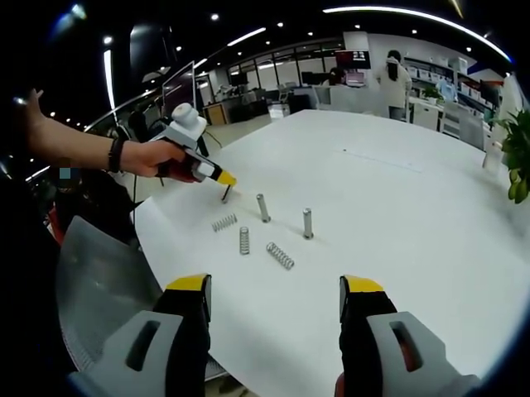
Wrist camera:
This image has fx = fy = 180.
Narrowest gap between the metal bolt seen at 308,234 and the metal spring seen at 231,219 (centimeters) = 13.9
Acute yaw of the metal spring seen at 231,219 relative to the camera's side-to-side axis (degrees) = 29
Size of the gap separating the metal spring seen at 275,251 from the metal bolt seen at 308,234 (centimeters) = 4.4
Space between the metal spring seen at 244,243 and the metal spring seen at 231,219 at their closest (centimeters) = 3.1
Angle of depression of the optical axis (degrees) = 37
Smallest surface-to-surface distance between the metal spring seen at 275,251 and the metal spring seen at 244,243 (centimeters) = 2.9
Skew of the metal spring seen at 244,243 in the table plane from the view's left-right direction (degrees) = 86
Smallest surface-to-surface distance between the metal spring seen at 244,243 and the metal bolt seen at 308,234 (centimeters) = 9.1
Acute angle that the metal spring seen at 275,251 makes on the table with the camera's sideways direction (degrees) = 55
